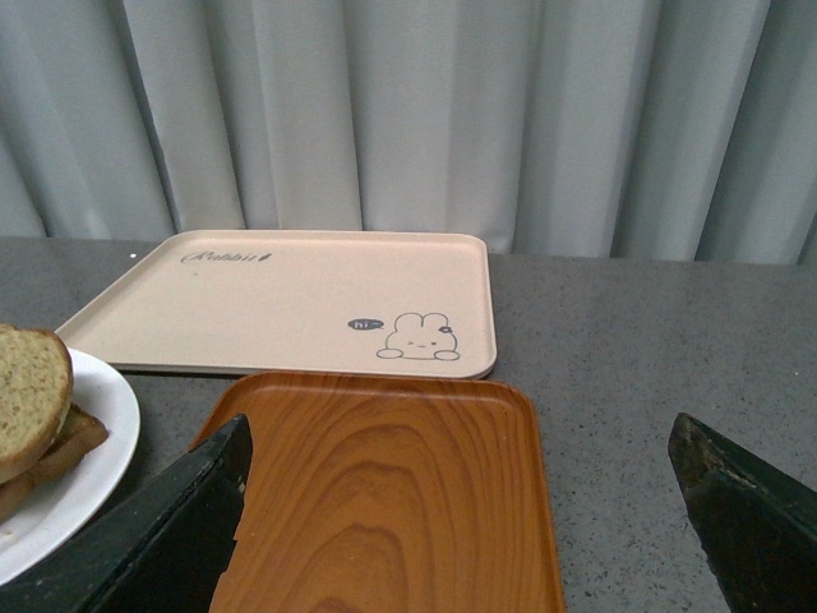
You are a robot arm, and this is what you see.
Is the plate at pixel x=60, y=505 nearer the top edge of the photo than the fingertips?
No
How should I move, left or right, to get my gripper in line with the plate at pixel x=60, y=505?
Left
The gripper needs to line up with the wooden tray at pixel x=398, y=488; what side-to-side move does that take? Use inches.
Left 0.6 in
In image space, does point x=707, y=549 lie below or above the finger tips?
Below
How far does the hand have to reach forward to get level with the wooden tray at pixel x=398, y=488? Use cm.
14.0 cm
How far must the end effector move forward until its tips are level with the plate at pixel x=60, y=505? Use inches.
4.5 in
